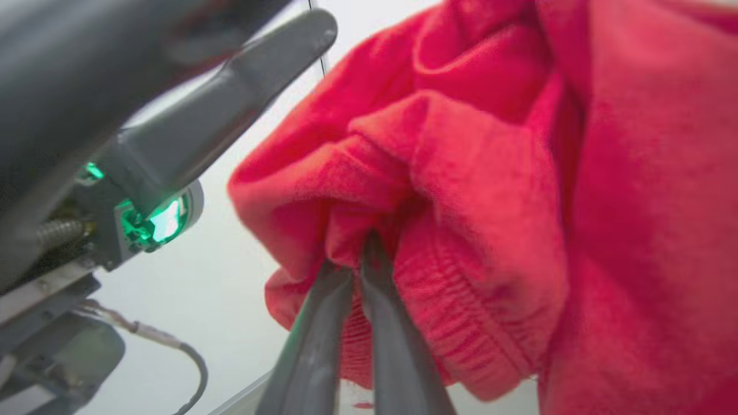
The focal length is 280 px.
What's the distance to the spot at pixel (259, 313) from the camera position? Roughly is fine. roughly 72 cm
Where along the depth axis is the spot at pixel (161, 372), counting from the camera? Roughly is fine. roughly 57 cm
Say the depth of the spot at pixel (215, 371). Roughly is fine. roughly 66 cm
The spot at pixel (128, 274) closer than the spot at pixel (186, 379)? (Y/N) Y
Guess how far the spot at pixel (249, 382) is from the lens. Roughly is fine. roughly 74 cm
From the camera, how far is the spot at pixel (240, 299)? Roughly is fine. roughly 68 cm
